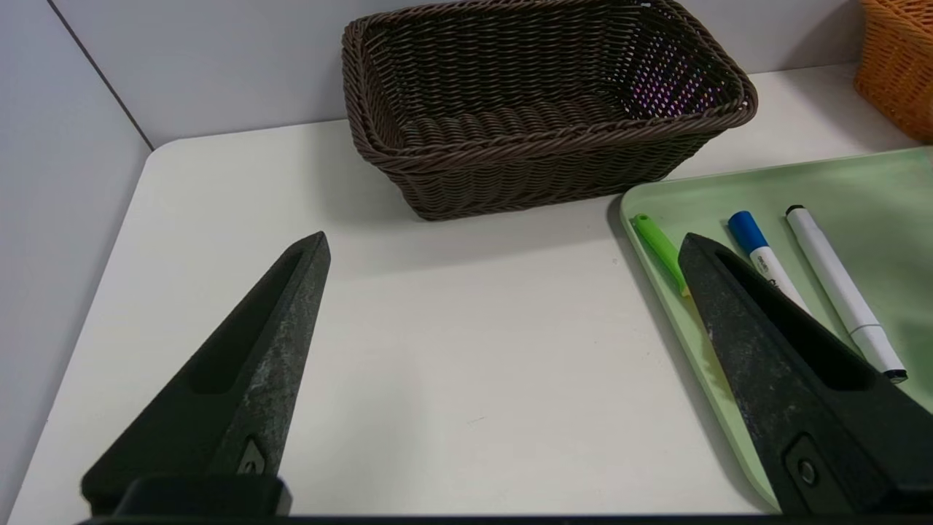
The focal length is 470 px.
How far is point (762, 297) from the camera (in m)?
0.093
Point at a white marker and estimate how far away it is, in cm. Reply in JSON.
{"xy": [853, 310], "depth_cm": 32.0}
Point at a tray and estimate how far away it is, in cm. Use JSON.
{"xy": [866, 194], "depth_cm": 40.1}
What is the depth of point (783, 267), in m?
0.361
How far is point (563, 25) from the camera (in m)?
0.442
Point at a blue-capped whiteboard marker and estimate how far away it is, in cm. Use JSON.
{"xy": [743, 227], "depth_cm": 37.0}
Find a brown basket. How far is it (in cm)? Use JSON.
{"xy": [533, 103], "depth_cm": 48.6}
